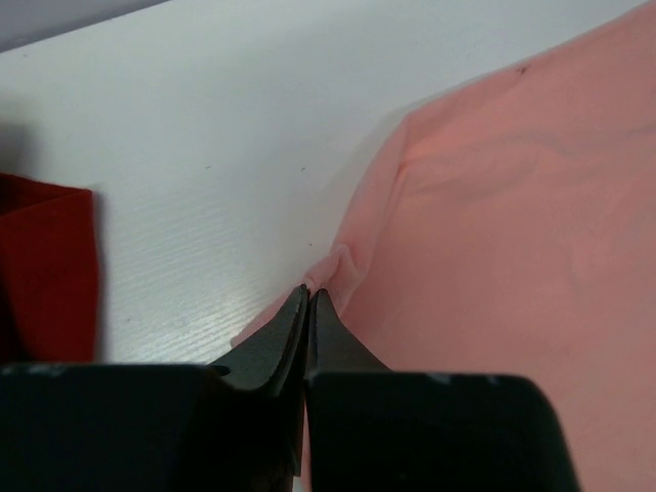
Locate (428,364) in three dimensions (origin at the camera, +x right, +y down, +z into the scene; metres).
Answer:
(0.057, 0.064, 0.221)

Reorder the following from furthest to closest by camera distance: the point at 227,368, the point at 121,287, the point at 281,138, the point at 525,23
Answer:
the point at 525,23, the point at 281,138, the point at 121,287, the point at 227,368

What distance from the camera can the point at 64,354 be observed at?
191 mm

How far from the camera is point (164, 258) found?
217mm

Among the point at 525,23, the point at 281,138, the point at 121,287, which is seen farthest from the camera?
the point at 525,23

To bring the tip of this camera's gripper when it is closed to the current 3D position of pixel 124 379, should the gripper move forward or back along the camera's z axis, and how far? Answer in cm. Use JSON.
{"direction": "back", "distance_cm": 11.7}

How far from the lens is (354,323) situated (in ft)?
0.725

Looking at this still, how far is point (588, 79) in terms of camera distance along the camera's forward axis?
257 millimetres

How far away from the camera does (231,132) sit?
0.761ft

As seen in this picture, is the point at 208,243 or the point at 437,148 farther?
the point at 437,148

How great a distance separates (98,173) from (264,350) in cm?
18.7

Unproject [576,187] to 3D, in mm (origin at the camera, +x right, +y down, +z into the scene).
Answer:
(154, -38, 245)

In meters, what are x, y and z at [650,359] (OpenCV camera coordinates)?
(0.188, 0.064, 0.230)

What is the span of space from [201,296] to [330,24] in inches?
7.21

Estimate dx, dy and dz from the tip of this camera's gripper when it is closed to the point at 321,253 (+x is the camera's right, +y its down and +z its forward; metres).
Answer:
(0.003, -0.015, 0.076)

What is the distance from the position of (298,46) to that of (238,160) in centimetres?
8.2

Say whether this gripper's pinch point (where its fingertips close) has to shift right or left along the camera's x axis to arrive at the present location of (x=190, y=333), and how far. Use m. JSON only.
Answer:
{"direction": "left", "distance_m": 0.067}

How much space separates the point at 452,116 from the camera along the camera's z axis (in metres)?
0.244

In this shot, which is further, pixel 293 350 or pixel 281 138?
pixel 281 138

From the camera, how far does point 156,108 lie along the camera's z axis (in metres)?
0.230

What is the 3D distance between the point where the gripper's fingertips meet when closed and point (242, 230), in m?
0.089

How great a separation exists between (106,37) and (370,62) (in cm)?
15.8

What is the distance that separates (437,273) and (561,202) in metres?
0.091

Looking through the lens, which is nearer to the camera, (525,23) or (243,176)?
(243,176)

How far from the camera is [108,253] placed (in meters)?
0.215

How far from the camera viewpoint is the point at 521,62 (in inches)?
10.07
